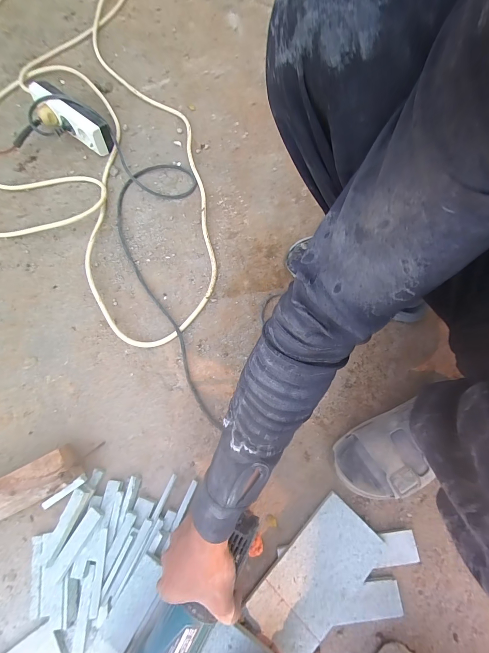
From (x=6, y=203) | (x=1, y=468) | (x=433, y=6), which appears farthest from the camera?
(x=6, y=203)

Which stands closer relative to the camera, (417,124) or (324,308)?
(417,124)

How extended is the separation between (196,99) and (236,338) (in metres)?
0.59

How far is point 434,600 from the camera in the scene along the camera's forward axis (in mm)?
419

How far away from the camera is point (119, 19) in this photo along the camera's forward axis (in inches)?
30.28

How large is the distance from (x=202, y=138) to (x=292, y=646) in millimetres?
899

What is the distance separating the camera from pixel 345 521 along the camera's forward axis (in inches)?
16.79

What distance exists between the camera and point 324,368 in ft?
0.83

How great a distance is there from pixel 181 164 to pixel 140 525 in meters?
0.67

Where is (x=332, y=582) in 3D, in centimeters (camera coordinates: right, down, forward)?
(12.2, 35.7, 40.5)

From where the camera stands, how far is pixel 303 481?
46.2 centimetres

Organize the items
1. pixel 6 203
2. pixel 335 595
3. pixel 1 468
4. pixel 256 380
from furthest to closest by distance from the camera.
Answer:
pixel 6 203 > pixel 1 468 > pixel 335 595 > pixel 256 380

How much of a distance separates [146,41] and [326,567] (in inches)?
46.39

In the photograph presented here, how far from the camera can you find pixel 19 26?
736mm

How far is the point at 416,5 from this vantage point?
0.14 meters

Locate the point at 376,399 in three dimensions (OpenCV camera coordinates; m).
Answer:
(0.225, 0.125, 0.496)

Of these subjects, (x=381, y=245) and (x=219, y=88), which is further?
(x=219, y=88)

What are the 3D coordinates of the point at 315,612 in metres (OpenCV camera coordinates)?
(0.096, 0.387, 0.394)

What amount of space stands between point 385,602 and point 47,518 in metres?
0.51

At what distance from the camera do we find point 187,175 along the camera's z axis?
623mm

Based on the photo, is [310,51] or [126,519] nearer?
[310,51]

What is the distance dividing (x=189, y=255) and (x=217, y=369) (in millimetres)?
232

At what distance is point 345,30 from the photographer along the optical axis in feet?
0.46
